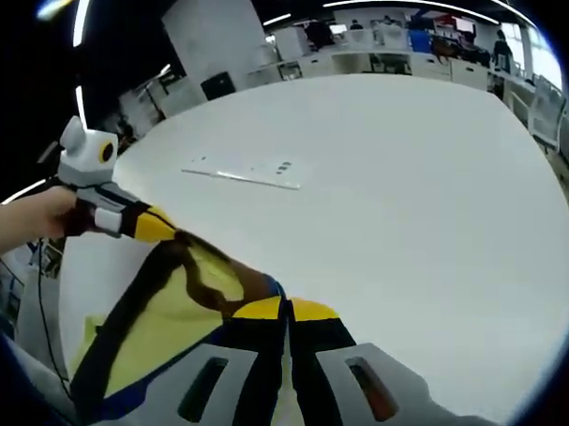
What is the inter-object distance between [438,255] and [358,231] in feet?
0.240

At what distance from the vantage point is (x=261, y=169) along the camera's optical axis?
27.1cm

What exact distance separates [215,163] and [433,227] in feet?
1.119

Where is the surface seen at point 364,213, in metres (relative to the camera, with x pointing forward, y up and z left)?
(0.171, 0.000, -0.072)

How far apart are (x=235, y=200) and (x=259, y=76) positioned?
2.894 meters

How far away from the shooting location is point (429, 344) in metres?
0.082

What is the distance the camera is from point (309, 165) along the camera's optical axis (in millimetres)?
244

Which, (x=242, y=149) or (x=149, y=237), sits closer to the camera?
(x=149, y=237)

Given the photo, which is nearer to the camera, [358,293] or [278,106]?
[358,293]

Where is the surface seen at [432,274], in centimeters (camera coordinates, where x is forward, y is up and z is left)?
(11.2, -4.6, -11.0)

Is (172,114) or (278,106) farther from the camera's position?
(172,114)

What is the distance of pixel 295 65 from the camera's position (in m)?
2.628

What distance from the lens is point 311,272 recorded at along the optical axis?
0.150 metres

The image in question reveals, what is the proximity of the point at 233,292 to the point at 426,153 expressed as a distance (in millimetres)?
264

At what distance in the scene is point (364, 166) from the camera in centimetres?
21.3

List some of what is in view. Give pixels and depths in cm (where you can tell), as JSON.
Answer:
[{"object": "socket strip", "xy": [244, 170], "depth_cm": 28.3}, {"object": "cable", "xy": [43, 315]}, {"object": "garment", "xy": [168, 308], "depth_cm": 15.7}]

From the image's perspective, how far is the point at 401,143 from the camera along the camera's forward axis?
0.722 feet

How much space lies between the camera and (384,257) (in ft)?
0.450
